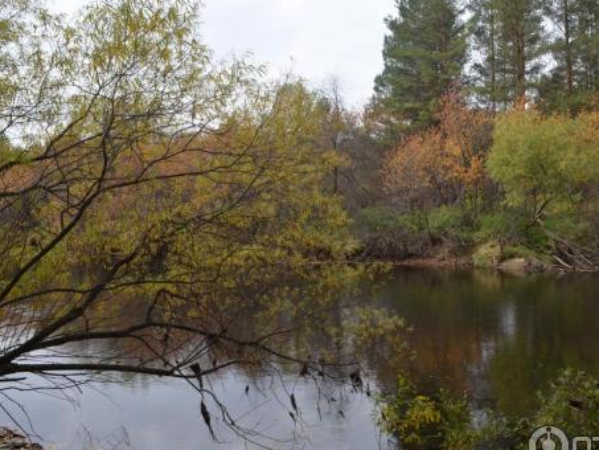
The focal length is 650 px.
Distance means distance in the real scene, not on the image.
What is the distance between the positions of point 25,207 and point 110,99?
1298 millimetres

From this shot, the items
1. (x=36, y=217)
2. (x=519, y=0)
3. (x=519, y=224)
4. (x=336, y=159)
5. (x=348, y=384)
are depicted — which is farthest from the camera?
(x=519, y=0)

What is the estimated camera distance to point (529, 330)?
16.1m

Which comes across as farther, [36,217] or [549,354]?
[549,354]

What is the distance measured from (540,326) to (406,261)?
15.9 metres

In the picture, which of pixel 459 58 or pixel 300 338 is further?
pixel 459 58

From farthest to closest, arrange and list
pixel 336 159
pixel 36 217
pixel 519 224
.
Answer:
1. pixel 519 224
2. pixel 336 159
3. pixel 36 217

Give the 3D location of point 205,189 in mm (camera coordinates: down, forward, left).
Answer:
(-386, 7219, 1030)

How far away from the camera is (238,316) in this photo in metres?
8.53

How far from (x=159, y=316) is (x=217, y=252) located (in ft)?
12.5

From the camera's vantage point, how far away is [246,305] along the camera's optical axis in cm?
849

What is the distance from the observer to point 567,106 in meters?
34.9

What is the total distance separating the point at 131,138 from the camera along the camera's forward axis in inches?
239

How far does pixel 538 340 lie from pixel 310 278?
8.12 meters

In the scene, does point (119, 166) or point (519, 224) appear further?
point (519, 224)

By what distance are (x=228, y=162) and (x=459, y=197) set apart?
93.4 ft

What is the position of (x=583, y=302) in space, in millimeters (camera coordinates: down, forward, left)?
(2372, 19618, -8711)

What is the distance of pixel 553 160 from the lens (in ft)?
91.5

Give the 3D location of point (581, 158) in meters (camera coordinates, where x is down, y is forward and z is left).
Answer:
(-2.85, 27.26, -12.02)

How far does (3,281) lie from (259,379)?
6942 millimetres

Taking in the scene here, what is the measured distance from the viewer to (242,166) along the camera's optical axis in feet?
23.1

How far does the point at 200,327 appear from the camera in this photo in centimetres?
738

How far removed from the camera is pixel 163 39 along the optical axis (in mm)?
6025
